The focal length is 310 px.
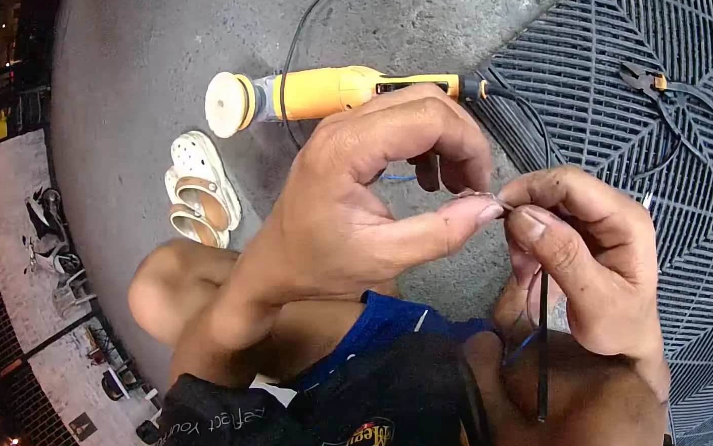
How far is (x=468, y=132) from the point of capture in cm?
10.3

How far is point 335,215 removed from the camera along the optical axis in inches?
4.53

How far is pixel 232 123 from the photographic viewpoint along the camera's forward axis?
0.420 m

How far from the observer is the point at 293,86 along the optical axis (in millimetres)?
420

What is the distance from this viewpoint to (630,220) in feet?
0.298

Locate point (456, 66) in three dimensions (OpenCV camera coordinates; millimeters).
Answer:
(134, -213, 370)

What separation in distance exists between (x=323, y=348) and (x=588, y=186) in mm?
338

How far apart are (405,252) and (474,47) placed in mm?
358

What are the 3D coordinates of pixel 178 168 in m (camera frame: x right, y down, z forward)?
(-0.438, -0.126, 0.664)

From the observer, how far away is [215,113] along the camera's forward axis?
1.406ft

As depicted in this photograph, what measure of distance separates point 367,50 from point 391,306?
0.375m

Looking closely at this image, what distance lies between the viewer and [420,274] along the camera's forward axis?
532 millimetres

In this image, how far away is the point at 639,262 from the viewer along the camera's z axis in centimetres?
8.8

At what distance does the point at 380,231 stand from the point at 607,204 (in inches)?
3.80

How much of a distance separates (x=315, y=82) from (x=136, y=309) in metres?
0.361

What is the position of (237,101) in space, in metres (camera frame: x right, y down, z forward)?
(-0.174, -0.170, 0.401)

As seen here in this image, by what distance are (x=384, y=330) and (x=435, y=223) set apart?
0.967ft

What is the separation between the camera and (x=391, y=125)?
0.338 ft
